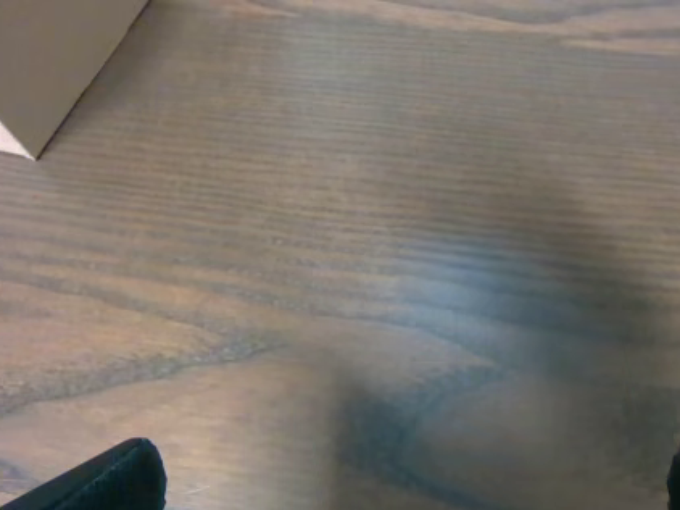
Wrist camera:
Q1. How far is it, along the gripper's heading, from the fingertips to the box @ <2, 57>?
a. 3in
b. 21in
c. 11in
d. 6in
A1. d

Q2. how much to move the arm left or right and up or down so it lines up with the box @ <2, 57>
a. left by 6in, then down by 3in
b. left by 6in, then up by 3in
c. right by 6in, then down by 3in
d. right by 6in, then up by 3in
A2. b

